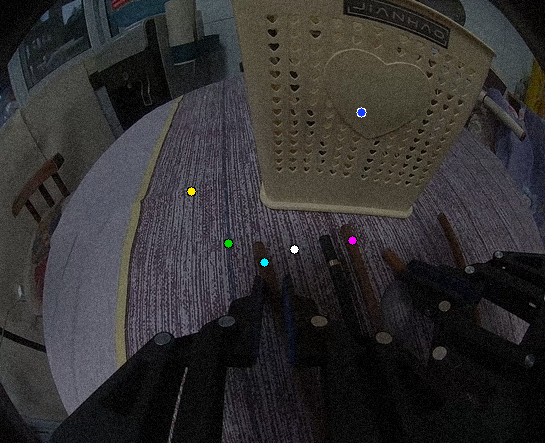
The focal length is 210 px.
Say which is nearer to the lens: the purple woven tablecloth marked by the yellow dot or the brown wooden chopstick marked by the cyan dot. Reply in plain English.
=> Should be the brown wooden chopstick.
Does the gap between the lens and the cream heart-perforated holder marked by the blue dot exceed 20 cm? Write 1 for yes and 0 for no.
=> 0
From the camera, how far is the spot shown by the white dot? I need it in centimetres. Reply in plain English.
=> That's 14.2 cm.
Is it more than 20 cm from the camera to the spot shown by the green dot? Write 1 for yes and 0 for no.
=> 0
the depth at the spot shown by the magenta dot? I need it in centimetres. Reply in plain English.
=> The spot shown by the magenta dot sits about 14.0 cm away.
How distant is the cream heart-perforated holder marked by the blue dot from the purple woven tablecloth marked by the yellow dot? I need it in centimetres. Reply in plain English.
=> Looks like 14.8 cm.
